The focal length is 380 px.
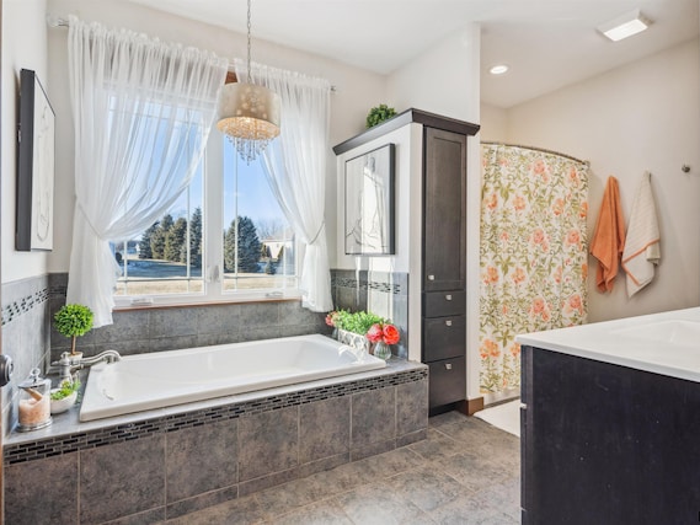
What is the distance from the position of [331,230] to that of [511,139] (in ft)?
8.18

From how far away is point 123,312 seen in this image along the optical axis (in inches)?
103

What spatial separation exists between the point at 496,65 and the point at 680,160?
5.50 feet

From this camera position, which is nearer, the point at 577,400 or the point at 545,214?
the point at 577,400

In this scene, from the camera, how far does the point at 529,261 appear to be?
3.13 metres

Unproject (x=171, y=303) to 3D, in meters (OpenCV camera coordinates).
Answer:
(-1.32, 0.30, 2.77)

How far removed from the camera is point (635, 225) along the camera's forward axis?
3193 mm

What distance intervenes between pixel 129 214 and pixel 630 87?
4174 mm

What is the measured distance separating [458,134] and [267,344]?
84.8 inches

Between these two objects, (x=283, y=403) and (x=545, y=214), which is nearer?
(x=283, y=403)

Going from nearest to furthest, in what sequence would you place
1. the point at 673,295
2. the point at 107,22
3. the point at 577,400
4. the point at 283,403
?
the point at 577,400, the point at 283,403, the point at 107,22, the point at 673,295

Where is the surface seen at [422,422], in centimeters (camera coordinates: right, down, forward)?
(47, 104, 246)

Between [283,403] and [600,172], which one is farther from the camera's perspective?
[600,172]

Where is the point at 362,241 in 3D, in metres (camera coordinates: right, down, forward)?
(0.10, -0.17, 3.08)

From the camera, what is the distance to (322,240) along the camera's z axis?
323 centimetres

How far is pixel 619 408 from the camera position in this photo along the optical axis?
1.08 metres

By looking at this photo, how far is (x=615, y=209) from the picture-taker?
3.36m

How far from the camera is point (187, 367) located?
2.62 meters

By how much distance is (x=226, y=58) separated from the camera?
2.90 metres

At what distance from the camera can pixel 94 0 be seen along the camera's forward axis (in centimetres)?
249

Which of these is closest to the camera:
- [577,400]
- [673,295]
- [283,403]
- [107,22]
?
[577,400]

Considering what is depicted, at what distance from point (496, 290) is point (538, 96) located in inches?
94.6

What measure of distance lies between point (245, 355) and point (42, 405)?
4.44 ft
